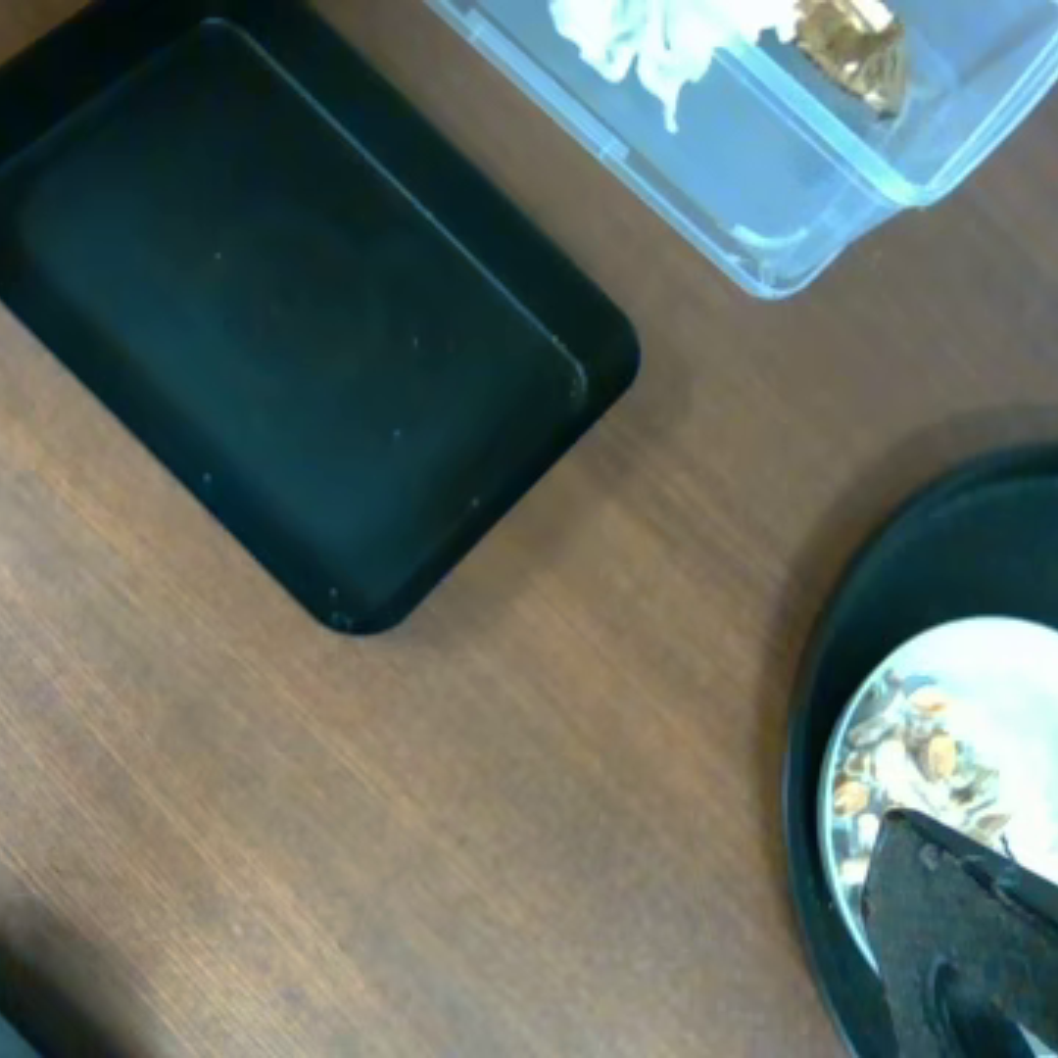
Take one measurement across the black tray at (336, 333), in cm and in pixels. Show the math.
Actual size ≈ 19.6 cm
Edges: (117, 413), (416, 113)
Size in the image = sqrt((416 - 117)^2 + (413 - 113)^2) = 424 px
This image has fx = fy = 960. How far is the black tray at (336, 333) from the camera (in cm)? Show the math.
Depth = focal length * actual size / size in the image = 960 * 19.6 / 424 = 44.4 cm
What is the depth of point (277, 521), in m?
0.406
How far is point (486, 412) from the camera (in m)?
0.433
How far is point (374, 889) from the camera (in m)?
0.386
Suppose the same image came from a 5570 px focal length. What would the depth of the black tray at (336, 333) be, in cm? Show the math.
Depth = focal length * actual size / size in the image = 5570 * 19.6 / 424 = 257.5 cm
